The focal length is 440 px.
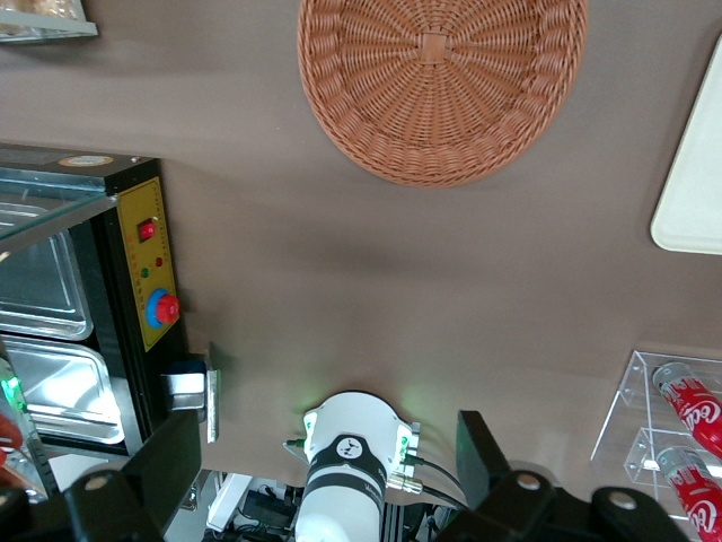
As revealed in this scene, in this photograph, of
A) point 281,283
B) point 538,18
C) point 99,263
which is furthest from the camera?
point 281,283

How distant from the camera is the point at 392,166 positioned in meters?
0.521

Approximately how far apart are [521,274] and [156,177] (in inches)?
20.41

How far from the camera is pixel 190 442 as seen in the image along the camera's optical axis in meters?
0.143

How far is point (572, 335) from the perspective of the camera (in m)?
0.637

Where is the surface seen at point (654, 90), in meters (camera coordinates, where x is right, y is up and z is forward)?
(0.327, 0.209, 0.489)

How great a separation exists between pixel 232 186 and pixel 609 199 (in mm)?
494

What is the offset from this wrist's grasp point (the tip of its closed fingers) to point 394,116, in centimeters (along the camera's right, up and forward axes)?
(4.9, 24.6, 36.5)

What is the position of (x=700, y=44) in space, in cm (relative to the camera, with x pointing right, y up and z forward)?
(35.7, 24.7, 46.5)

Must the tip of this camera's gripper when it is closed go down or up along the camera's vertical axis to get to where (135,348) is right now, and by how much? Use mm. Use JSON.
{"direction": "down", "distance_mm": 46}

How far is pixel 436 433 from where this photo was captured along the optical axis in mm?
755

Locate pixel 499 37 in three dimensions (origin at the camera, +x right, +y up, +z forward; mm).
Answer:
(149, 263, 478)

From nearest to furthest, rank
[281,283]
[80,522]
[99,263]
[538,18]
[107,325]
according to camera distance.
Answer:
[80,522] < [538,18] < [99,263] < [107,325] < [281,283]

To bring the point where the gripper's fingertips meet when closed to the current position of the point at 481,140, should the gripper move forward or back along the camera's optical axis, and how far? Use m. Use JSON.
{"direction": "forward", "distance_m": 0.356}

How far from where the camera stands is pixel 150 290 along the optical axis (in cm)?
60.2

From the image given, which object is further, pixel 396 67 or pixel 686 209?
pixel 686 209

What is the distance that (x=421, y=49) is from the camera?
494 millimetres

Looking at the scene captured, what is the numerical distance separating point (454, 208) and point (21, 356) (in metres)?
0.677

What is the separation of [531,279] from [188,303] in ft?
1.723

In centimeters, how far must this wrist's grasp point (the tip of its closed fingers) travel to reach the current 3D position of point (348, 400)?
56.9

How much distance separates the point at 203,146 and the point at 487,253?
0.411 m

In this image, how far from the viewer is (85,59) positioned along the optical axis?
0.554 m

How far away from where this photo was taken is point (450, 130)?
52.7cm

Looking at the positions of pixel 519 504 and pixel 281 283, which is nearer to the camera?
pixel 519 504

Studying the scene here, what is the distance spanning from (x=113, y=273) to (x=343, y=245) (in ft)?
0.972

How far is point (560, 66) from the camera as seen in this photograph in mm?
453
